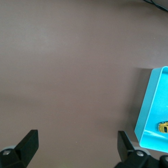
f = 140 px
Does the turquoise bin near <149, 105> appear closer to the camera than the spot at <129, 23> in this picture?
yes
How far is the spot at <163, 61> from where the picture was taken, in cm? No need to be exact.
57
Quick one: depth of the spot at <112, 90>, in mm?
594
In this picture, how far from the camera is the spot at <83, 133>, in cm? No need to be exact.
62
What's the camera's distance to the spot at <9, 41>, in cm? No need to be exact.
60
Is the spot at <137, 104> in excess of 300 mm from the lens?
yes
